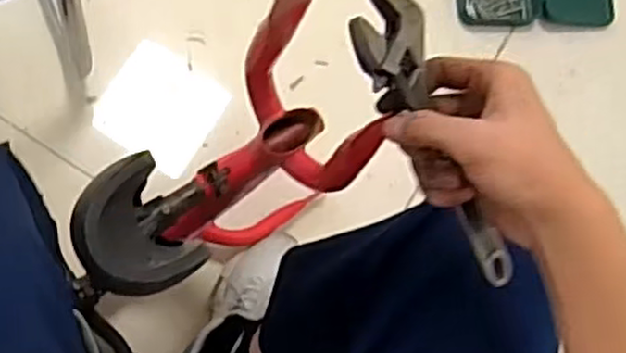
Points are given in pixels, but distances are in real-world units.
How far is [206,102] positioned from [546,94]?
0.53 m

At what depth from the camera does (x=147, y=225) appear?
60.3cm

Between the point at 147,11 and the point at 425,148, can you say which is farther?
the point at 147,11

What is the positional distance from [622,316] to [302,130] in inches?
12.82

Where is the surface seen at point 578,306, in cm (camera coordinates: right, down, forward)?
(13.3, 6.9, 41.5)

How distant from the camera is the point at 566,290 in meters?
0.42

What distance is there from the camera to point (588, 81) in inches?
48.70

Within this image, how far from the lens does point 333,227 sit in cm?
103.0

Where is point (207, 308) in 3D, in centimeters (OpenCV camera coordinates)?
(-14.2, 17.7, 96.3)

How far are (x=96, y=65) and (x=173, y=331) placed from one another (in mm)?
390

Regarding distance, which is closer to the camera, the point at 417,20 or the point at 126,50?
the point at 417,20

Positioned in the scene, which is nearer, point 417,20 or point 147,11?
point 417,20

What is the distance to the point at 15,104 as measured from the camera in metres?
0.95

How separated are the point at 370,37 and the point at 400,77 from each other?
0.095 feet

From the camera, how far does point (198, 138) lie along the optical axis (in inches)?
40.15

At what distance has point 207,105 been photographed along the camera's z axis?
1.04m

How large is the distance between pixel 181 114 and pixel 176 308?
27.3cm

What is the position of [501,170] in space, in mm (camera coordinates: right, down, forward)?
(93, -2, 410)

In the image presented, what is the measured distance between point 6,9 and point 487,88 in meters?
0.71

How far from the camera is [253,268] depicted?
3.164 feet

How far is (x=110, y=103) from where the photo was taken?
100.8 cm
